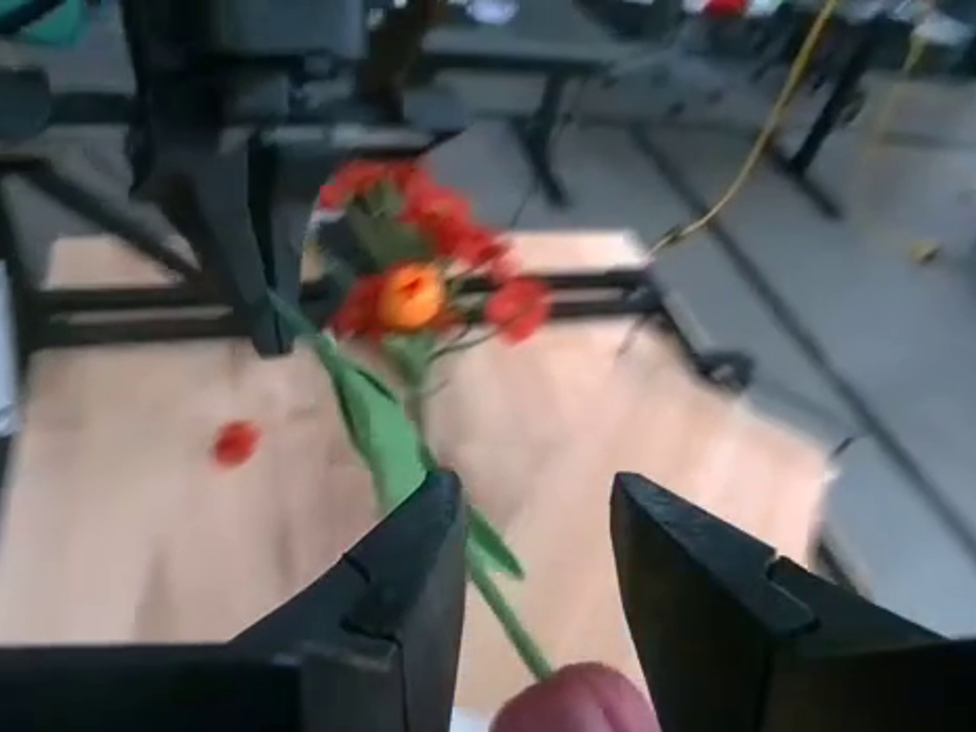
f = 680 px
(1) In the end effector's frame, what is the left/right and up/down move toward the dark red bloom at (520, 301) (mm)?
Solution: 13 millimeters to the right; 55 millimeters down
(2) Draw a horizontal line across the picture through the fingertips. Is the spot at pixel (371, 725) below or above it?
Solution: below
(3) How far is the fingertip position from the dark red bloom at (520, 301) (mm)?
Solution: 354 millimeters
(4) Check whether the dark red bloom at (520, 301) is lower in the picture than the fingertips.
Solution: no
